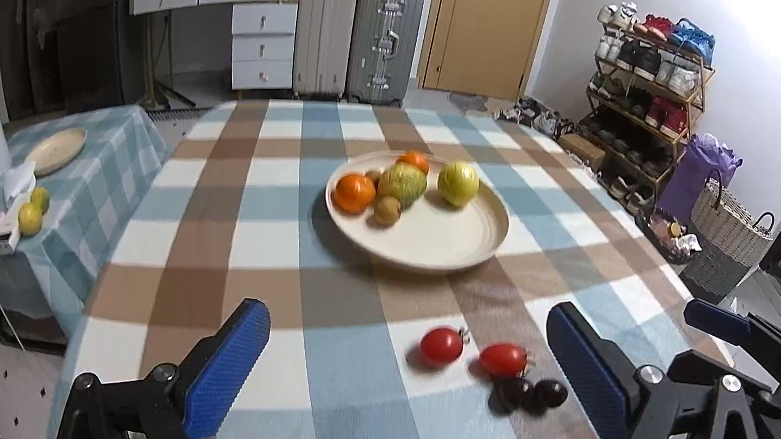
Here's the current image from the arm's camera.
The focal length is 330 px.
Suppose a half-photo thumbnail must exclude the part of the shoe rack at column 625, row 35. Which half, left or right, should it show?
Options: right | left
left
Cutting the print down the middle and keeping only the right piece, would you still have most of the shoe rack at column 625, row 35?
Options: no | yes
yes
